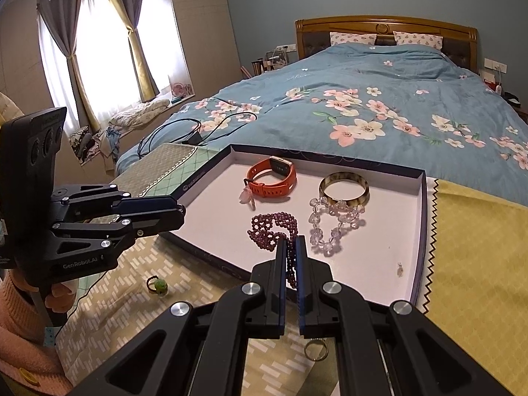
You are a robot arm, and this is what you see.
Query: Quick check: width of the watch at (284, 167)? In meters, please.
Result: That'd be about 0.070 meters.
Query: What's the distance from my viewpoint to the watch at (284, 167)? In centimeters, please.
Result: Roughly 30.9 centimeters from the viewpoint.
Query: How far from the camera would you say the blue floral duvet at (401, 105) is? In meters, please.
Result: Its depth is about 0.715 meters.
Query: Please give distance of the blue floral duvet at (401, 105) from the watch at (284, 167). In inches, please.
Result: approx 25.3 inches
